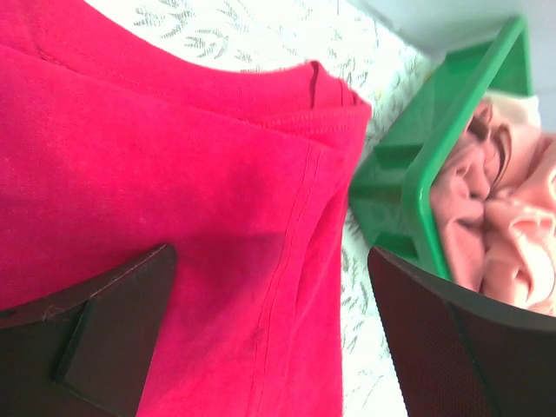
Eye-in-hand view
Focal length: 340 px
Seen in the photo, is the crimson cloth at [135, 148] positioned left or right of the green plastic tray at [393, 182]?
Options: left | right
left
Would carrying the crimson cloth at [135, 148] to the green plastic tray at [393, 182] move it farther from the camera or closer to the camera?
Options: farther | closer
farther
